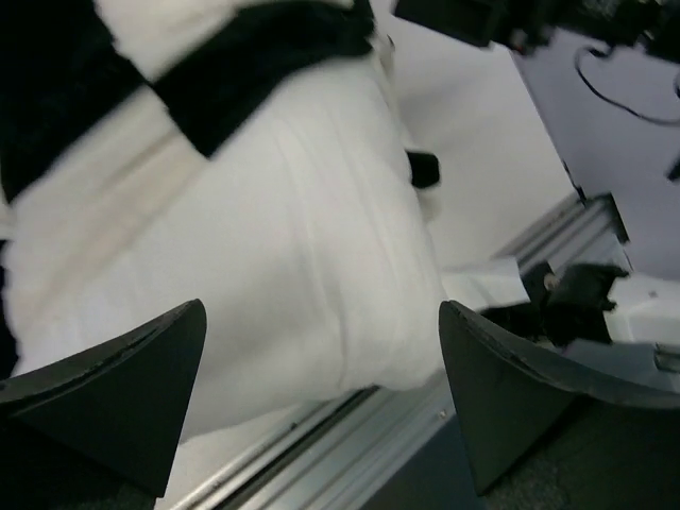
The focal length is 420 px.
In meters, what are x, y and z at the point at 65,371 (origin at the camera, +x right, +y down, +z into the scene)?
(-0.055, 0.023, 0.085)

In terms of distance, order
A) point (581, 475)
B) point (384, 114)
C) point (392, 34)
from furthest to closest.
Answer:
point (392, 34) > point (384, 114) > point (581, 475)

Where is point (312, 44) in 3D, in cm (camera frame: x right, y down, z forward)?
(-1.3, -13.7, 26.1)

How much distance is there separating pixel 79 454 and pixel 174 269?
165 mm

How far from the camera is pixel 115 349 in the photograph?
0.10m

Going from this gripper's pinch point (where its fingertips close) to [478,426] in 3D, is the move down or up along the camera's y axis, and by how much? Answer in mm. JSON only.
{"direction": "down", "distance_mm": 26}

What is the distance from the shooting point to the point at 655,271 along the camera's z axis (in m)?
0.70

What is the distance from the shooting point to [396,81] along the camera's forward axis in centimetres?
54.5

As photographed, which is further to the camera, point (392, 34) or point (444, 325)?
point (392, 34)

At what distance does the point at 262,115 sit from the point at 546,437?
221mm

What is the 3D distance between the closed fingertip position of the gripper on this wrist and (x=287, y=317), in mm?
105

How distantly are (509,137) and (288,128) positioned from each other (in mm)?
495

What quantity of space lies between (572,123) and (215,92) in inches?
26.43

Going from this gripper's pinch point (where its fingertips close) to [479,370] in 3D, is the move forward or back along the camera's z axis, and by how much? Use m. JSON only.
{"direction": "back", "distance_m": 0.043}

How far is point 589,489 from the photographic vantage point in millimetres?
63

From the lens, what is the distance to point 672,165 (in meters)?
0.60

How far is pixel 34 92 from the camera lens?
0.696 ft

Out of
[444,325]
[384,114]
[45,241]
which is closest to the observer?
[444,325]

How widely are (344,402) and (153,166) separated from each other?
333mm

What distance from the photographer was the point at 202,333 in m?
0.14

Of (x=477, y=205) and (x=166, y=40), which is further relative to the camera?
(x=477, y=205)

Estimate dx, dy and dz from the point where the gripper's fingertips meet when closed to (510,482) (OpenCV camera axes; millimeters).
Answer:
(43, 31, -61)

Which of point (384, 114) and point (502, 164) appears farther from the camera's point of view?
point (502, 164)

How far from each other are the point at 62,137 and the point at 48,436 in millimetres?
198

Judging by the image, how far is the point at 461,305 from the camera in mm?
134

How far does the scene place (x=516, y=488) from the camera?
0.09 m

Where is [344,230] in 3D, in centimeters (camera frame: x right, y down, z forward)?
(0.6, -1.9, 25.7)
